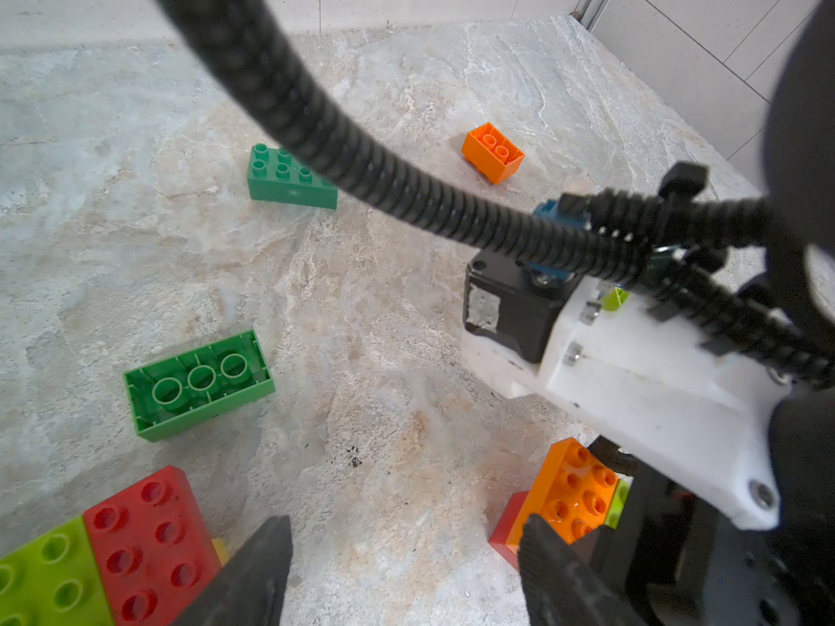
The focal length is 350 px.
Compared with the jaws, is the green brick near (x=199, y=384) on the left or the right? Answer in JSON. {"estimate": "left"}
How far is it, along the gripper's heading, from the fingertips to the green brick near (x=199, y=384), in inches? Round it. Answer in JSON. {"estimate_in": 3}
